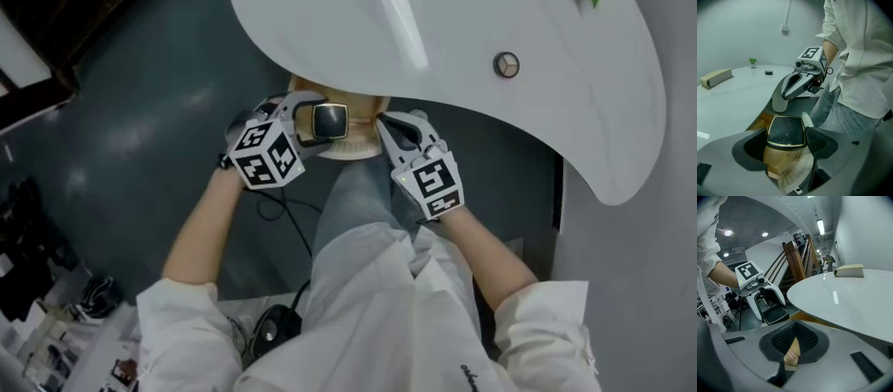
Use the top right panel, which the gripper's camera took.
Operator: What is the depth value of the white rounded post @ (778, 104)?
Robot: 36.6 in
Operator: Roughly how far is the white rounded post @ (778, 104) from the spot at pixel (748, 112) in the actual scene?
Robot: 33.8 in
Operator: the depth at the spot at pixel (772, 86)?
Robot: 8.0 in
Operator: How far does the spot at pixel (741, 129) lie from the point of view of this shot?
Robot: 2.5 in
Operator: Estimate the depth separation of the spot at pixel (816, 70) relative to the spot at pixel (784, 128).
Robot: 2.3 in
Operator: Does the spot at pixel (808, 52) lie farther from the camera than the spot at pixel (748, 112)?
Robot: Yes
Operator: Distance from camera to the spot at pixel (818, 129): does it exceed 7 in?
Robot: No
